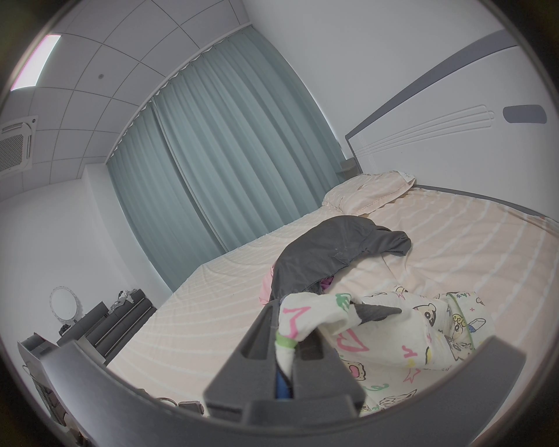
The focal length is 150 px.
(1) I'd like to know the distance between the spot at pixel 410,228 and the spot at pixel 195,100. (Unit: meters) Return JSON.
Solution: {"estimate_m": 2.306}
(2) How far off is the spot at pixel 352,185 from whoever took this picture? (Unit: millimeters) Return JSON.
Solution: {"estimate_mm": 1009}
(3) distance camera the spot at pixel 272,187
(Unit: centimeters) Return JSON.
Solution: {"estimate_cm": 156.7}
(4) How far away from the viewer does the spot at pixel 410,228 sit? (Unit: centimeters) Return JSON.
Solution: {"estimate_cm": 42.1}
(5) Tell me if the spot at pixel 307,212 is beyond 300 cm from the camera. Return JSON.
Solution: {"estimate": false}
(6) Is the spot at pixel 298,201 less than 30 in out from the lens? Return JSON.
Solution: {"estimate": false}
